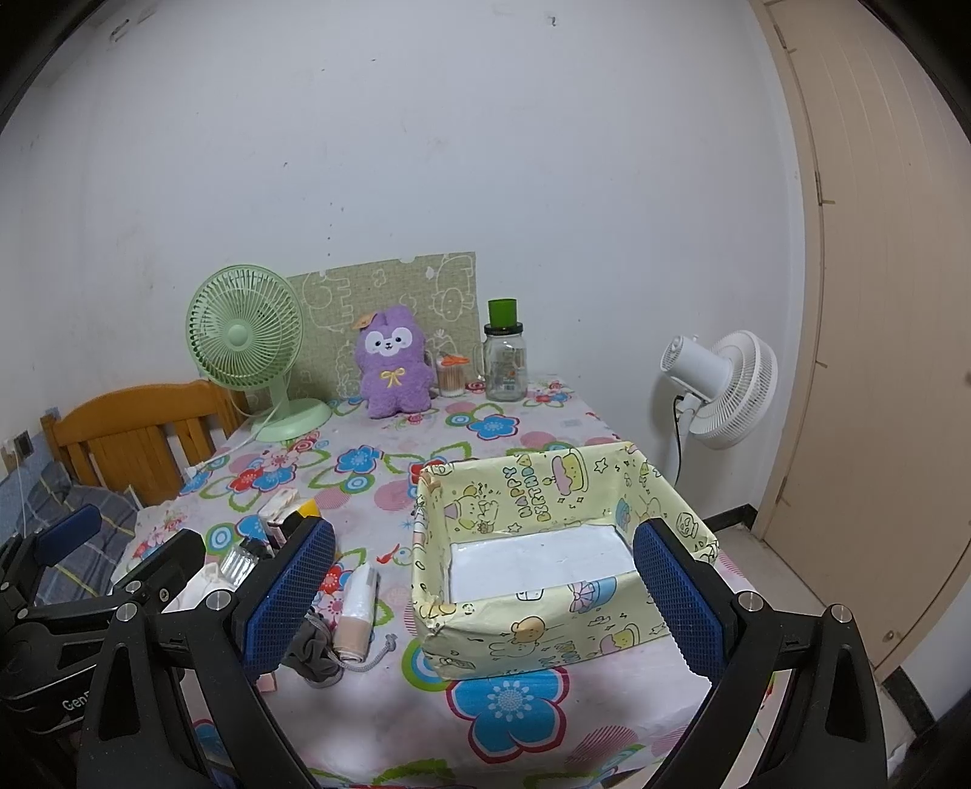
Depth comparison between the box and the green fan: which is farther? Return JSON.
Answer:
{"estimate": "green fan"}
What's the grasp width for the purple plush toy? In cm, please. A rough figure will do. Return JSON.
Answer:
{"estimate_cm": 12}
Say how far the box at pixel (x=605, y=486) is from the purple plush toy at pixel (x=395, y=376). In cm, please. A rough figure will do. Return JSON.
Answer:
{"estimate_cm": 45}
